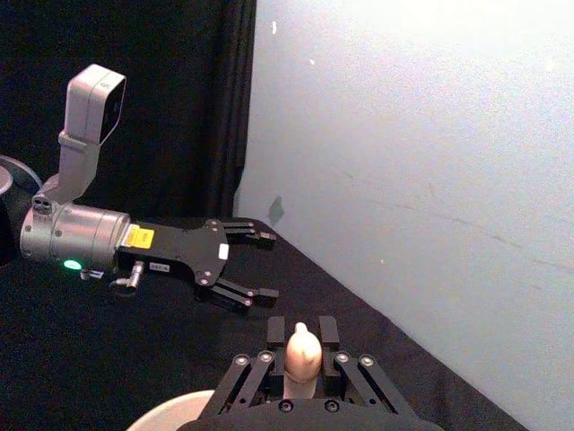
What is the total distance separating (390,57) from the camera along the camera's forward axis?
20.70 inches

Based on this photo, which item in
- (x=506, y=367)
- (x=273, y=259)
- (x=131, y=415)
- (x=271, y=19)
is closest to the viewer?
(x=131, y=415)

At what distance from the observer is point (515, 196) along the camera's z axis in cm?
38.1

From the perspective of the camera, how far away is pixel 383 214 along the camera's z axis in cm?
54.6

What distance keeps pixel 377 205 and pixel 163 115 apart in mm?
601

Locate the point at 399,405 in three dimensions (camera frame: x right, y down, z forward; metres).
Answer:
(0.037, 0.061, 0.113)

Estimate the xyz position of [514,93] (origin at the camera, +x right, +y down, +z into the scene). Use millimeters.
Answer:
(248, -132, 379)

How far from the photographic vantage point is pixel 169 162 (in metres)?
0.929

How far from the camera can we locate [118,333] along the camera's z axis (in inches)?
15.89

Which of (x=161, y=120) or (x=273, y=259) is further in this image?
(x=161, y=120)

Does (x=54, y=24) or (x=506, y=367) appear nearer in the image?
(x=506, y=367)

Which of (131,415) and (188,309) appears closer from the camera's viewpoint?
(131,415)

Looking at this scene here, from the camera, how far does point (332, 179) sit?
651 millimetres

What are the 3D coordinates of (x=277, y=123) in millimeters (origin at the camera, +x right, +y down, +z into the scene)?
(-18, -214, 818)

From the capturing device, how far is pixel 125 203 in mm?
899

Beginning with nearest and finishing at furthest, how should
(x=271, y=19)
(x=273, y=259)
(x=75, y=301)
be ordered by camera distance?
(x=75, y=301) → (x=273, y=259) → (x=271, y=19)

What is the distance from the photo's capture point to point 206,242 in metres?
0.345

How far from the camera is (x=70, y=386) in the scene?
32.5 cm

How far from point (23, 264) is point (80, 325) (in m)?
0.184

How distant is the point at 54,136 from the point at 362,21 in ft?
2.213

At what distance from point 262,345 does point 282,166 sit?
1.517 feet

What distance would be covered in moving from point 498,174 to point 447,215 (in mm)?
79

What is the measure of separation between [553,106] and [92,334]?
0.544m
